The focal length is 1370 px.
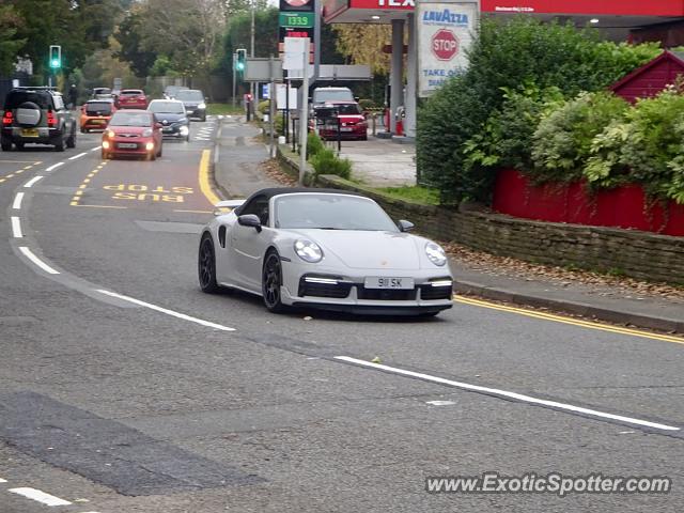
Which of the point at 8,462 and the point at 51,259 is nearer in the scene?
the point at 8,462

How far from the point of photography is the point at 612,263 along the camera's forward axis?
17594 millimetres

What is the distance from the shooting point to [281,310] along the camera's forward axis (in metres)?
14.4

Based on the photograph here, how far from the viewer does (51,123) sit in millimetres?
48812

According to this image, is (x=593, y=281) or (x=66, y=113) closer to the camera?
(x=593, y=281)

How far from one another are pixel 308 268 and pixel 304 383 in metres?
3.58

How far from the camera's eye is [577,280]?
17734mm

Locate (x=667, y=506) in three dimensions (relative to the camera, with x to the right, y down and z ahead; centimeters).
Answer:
(166, 127, 695)

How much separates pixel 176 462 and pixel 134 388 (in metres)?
2.41

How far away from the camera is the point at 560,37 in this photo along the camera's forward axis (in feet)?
70.6

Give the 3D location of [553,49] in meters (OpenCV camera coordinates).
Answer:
(3.32, -3.25, 21.48)

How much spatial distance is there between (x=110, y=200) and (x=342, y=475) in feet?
80.7

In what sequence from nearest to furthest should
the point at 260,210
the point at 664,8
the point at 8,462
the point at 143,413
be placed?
the point at 8,462, the point at 143,413, the point at 260,210, the point at 664,8

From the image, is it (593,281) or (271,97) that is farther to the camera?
(271,97)

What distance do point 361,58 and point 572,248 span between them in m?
61.8

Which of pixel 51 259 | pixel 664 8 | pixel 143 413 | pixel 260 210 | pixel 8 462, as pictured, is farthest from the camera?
pixel 664 8

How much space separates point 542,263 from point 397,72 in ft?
113

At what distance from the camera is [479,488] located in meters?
7.23

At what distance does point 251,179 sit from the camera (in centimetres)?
3728

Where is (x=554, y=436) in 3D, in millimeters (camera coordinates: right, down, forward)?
(1335, 1133, 8594)

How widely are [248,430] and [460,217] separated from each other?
13.1m

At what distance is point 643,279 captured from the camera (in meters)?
17.0

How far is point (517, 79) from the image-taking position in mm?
21312
